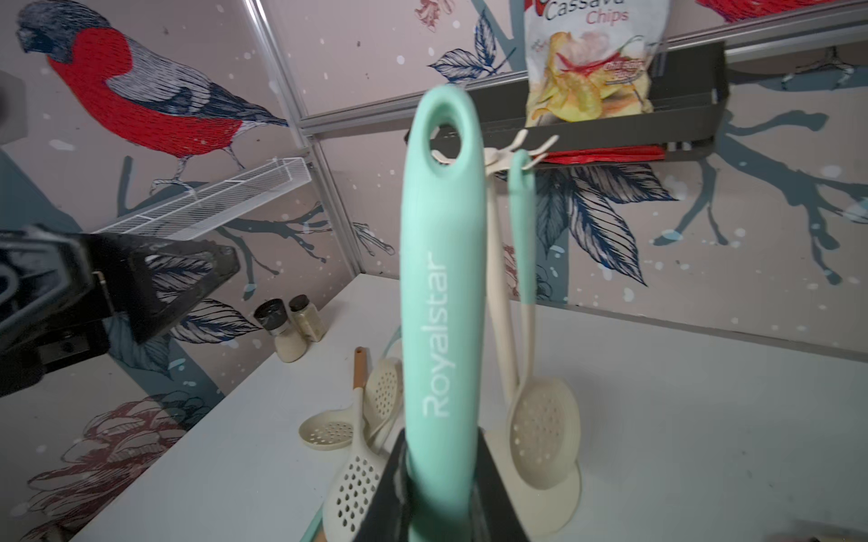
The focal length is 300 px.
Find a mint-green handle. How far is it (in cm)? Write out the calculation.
Location: (447, 382)
Endpoints: (401, 312), (483, 314)
Apparent size = √((483 - 401)² + (314 - 312)²) = 82 px
Real size ≈ 1.8 cm
Distance = focal length × real size / apparent size = 300 × 1.8 / 82 = 6.6 cm
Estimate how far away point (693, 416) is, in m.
0.43
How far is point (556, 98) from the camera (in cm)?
37.5
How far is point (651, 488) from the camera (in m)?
0.37
